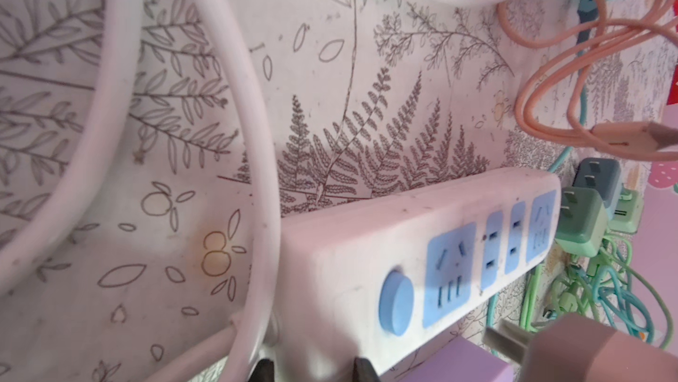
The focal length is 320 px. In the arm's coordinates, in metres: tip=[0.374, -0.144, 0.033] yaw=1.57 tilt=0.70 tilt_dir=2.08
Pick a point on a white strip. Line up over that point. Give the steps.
White strip: pixel (364, 240)
Where the gripper would land: (311, 377)
Offset right in the image ≈ 0.015 m
Offset up in the image ≈ 0.038 m
Image right, in the arm's axes = (cos(yaw), sin(yaw)) = (cos(1.57), sin(1.57)) = (0.001, 1.000)
Image up, in the arm's axes = (-sin(yaw), cos(yaw)) = (-1.000, 0.001)
Move = offset right * image right + offset up * image up = 0.015 * (0.001, 1.000) + 0.038 * (-1.000, 0.001) = (-0.038, 0.015) m
Target = tip + move = (0.374, -0.144) + (-0.038, 0.015) = (0.336, -0.129) m
Distance to move = sqrt((-0.038)^2 + 0.015^2) = 0.041 m
Lined up to begin with (within 0.02 m)? 0.041 >= 0.02, so no
